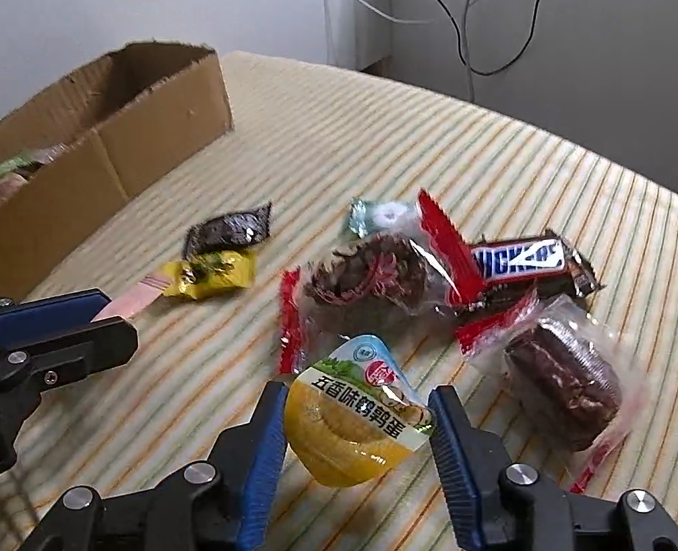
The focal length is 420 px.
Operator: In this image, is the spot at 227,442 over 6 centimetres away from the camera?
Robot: yes
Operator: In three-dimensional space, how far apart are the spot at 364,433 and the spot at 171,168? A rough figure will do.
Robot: 23 centimetres
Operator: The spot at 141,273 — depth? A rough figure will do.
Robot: 20 centimetres
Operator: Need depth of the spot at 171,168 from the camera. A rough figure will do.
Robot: 26 centimetres
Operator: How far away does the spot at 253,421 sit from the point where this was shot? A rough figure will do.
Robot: 10 centimetres
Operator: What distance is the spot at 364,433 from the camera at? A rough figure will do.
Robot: 10 centimetres
